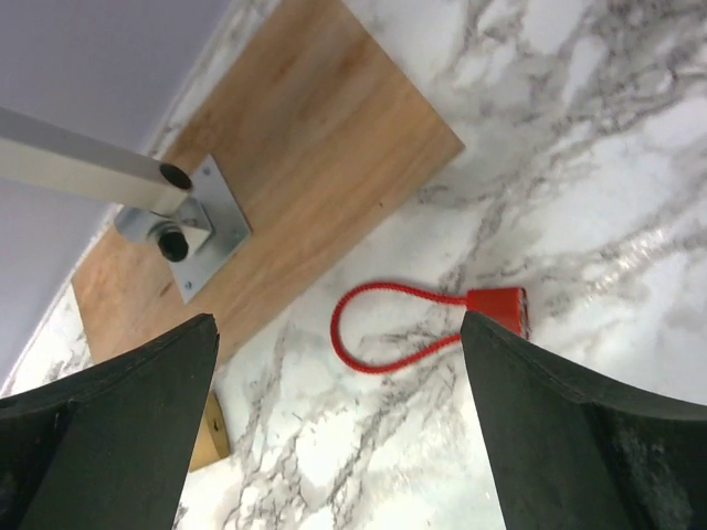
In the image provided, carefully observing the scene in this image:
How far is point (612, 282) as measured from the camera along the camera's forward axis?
23.0 centimetres

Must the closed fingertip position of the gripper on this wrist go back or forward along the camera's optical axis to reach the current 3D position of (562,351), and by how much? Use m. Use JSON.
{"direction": "forward", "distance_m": 0.091}

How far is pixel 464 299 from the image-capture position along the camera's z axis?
0.26 m

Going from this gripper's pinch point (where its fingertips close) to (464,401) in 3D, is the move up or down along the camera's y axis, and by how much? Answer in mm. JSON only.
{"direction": "down", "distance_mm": 63}

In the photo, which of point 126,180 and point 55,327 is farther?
point 55,327

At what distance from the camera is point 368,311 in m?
0.31

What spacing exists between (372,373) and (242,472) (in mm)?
156

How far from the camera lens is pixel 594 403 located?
72mm

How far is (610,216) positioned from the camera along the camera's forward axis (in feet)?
0.77

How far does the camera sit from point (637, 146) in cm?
23.0

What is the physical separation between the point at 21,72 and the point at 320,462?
1.402 ft

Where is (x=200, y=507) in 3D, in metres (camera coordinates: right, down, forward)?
(-0.138, 0.213, 0.381)

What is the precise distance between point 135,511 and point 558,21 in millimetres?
311

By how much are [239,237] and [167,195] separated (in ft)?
0.22

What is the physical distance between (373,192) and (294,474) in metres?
0.22

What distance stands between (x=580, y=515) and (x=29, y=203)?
0.57 metres

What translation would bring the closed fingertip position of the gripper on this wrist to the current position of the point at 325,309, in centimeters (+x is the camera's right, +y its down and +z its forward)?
(-1.8, 1.3, 18.1)

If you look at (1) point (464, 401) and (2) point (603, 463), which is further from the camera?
(1) point (464, 401)

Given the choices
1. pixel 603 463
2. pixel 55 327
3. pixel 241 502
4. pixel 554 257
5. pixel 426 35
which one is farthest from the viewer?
pixel 55 327

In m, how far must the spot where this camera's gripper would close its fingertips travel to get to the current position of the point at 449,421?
0.16

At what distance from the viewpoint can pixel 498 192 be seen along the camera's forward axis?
0.880 feet

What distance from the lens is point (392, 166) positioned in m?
0.30

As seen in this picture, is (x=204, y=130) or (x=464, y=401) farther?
(x=204, y=130)

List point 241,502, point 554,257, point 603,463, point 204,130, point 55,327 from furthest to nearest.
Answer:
1. point 55,327
2. point 204,130
3. point 241,502
4. point 554,257
5. point 603,463

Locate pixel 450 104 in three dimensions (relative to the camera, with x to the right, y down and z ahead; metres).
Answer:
(0.063, -0.110, 0.291)

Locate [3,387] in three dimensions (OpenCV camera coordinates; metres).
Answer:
(-0.514, 0.175, 0.625)

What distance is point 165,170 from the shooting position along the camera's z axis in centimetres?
32.9
